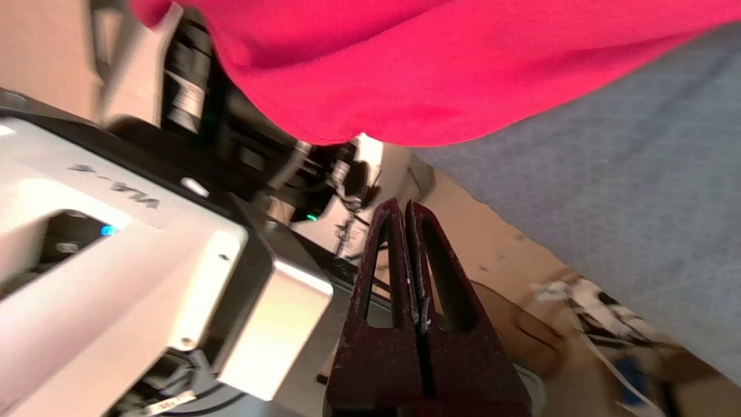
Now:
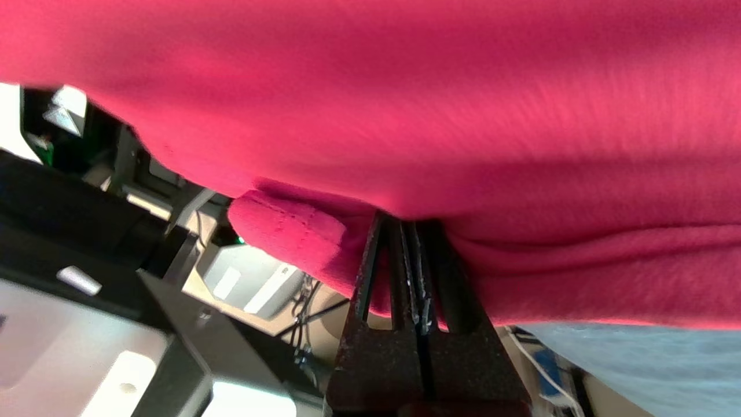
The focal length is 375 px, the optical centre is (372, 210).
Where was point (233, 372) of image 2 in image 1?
[302, 261]
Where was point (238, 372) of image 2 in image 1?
[305, 262]
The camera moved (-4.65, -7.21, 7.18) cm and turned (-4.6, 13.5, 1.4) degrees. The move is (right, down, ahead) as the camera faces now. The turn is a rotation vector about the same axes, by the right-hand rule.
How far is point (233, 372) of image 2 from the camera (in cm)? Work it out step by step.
Same point in image 1: (302, 261)
Lens distortion: small
With the camera's turn undone = (302, 261) rotated by (4.6, -13.5, -1.4) degrees = (206, 236)
Disparity in y = 236 - 372 = -136 px
Pixels from centre = 236 - 210 = 26 px
Depth = (focal length * move down - pixels from centre * move ahead) / disparity = (375 * (-7.21) - 26 * 7.18) / (-136) = (-2703.75 - 186.68) / (-136) = -2890.43 / (-136) = 21.3 cm
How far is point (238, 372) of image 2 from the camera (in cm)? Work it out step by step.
Same point in image 1: (305, 262)
Lens distortion: small
With the camera's turn undone = (305, 262) rotated by (4.6, -13.5, -1.4) degrees = (210, 237)
Disparity in y = 237 - 372 = -135 px
Pixels from centre = 237 - 210 = 27 px
Depth = (focal length * move down - pixels from centre * move ahead) / disparity = (375 * (-7.21) - 27 * 7.18) / (-135) = (-2703.75 - 193.86) / (-135) = -2897.61 / (-135) = 21.5 cm
